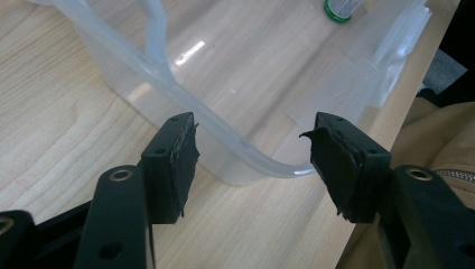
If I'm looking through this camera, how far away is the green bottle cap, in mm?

297

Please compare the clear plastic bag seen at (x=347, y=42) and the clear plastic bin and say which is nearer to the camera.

clear plastic bin

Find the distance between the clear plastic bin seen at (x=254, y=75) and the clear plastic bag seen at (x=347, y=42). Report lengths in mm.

138

